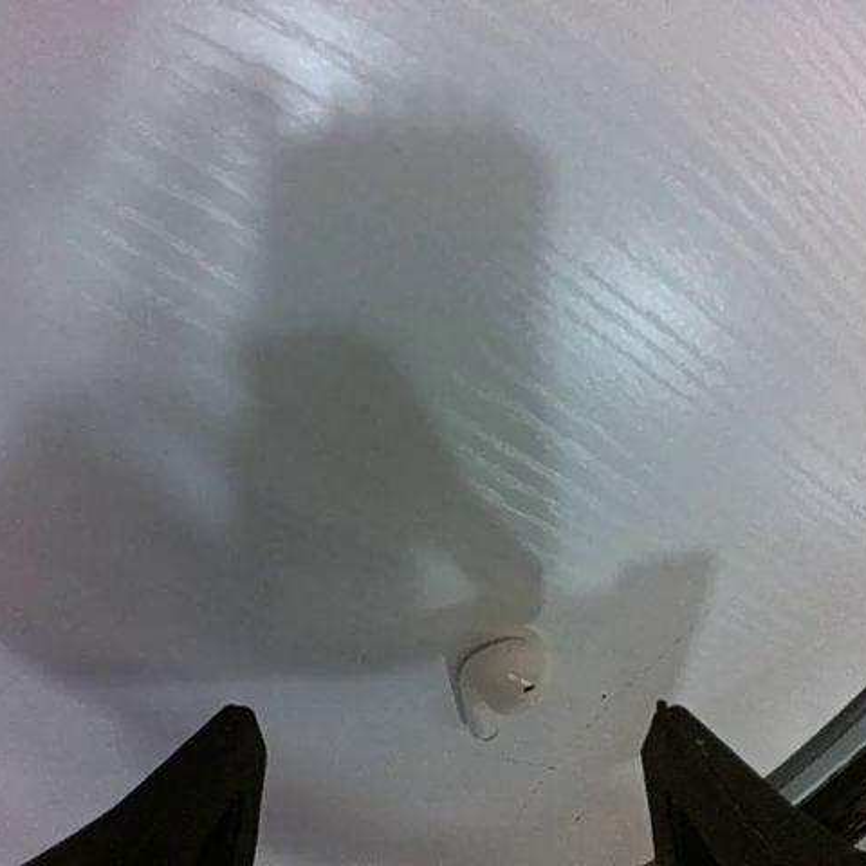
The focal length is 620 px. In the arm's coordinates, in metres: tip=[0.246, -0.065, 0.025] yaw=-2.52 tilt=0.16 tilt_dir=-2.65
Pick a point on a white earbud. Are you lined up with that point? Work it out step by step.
White earbud: pixel (502, 672)
Going straight down, the gripper lands at: (432, 632)
Offset right in the image ~ 0.013 m
Offset up in the image ~ -0.007 m
Image right, in the arm's axes = (cos(yaw), sin(yaw)) = (cos(-2.52), sin(-2.52)) = (-0.813, -0.582)
Image up, in the arm's axes = (-sin(yaw), cos(yaw)) = (0.582, -0.813)
Move = offset right * image right + offset up * image up = 0.013 * (-0.813, -0.582) + (-0.007) * (0.582, -0.813) = (-0.015, -0.002) m
Target = tip + move = (0.246, -0.065) + (-0.015, -0.002) = (0.231, -0.067) m
Distance to move = sqrt((-0.015)**2 + (-0.002)**2) = 0.015 m
Lined up (within 0.02 m)? 0.015 < 0.02, so yes
